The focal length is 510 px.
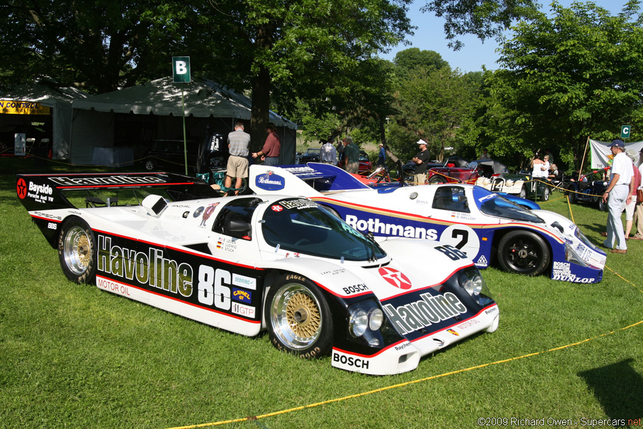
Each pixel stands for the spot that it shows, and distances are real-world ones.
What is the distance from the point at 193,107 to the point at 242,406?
17.2 meters

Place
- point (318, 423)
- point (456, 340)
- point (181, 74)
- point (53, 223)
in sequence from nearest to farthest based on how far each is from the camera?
point (318, 423), point (456, 340), point (53, 223), point (181, 74)

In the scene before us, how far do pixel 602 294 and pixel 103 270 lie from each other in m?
5.96

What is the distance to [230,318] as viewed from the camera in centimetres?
446

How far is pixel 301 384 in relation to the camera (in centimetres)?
369

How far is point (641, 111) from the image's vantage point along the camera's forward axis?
2191 cm

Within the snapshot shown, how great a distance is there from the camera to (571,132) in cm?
2389

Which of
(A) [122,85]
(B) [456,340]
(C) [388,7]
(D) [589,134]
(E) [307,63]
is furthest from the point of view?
(A) [122,85]

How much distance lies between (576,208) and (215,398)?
1491 cm

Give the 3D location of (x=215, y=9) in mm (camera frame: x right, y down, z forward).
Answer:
(-3013, -5812, 14469)

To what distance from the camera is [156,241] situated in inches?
199

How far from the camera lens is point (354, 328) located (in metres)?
3.82

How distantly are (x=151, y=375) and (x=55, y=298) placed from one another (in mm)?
2165

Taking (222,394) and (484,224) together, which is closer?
(222,394)

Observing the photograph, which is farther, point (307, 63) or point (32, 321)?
point (307, 63)

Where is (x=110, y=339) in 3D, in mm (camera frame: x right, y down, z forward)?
(-1800, 1068, 4367)

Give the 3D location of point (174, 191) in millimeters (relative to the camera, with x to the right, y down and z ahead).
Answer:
(-2083, -321, 7262)

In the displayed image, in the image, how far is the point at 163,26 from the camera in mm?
13891

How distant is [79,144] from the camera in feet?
68.3

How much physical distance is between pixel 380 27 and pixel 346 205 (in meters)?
12.0

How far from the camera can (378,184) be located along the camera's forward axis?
33.1ft

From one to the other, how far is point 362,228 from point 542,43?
19.4 metres

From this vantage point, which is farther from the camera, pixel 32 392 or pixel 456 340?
pixel 456 340
